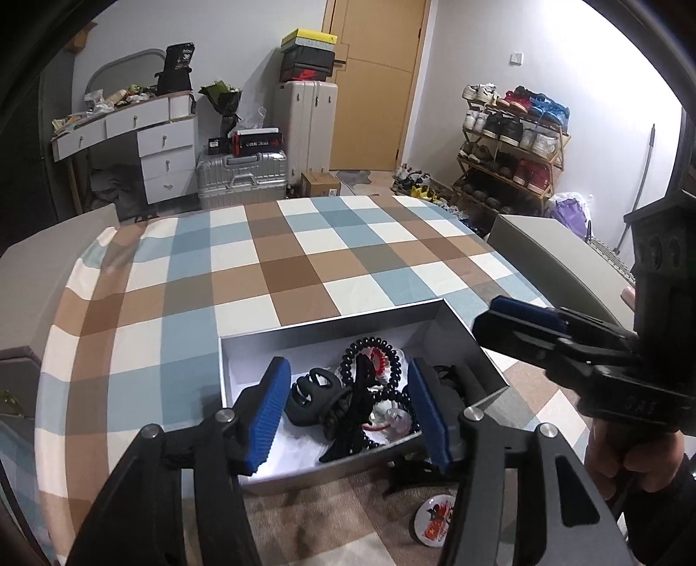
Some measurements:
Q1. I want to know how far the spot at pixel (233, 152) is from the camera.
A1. approx. 110.3 cm

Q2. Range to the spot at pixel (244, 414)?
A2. approx. 7.6 cm

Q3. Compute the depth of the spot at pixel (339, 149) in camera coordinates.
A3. approx. 199.2 cm

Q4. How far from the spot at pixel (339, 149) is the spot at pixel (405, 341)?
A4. approx. 217.1 cm

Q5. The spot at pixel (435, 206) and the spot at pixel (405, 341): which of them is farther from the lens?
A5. the spot at pixel (435, 206)

